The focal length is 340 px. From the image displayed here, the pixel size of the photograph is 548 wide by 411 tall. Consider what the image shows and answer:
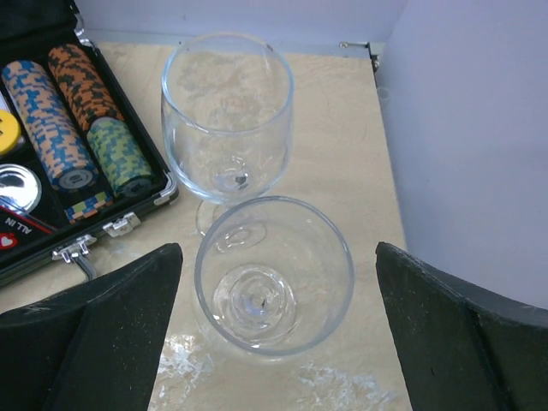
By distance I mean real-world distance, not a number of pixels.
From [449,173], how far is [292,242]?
16.2 cm

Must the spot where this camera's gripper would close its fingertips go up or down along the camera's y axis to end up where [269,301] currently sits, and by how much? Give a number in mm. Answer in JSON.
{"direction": "down", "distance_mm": 67}

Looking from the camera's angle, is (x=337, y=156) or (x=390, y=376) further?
(x=337, y=156)

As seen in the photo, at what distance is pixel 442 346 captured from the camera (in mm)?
89

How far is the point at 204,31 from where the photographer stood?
43.5 cm

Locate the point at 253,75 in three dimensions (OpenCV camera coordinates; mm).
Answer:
(-34, -165, 409)

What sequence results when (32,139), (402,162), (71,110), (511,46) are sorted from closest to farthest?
(511,46) < (32,139) < (71,110) < (402,162)

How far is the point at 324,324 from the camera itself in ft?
1.03

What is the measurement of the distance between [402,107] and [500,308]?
0.37m

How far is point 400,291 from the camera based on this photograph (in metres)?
0.12

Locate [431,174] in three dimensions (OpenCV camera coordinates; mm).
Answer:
(152, -37, 338)

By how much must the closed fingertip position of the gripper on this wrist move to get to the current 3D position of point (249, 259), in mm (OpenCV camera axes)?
(-29, 29, 178)

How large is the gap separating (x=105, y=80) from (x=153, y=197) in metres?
0.15

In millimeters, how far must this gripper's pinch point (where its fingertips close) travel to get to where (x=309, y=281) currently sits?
186

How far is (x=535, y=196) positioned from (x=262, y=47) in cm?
34.8

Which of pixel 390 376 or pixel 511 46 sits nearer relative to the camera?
pixel 511 46

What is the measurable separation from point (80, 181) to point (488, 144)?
0.35 meters

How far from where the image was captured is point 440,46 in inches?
13.16

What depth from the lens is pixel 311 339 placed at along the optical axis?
0.31 meters

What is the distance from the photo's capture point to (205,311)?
0.30 meters

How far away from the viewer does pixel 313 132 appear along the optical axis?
15.34 inches

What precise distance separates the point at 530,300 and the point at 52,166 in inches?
15.14

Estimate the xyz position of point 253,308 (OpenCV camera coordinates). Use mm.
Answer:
(-25, 90, 310)

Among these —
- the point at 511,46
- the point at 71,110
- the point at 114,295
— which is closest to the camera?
the point at 114,295

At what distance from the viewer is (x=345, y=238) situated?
347 mm

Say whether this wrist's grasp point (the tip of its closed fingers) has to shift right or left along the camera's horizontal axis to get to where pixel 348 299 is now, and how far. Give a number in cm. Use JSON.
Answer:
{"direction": "right", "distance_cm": 6.6}

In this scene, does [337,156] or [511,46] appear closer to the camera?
[511,46]
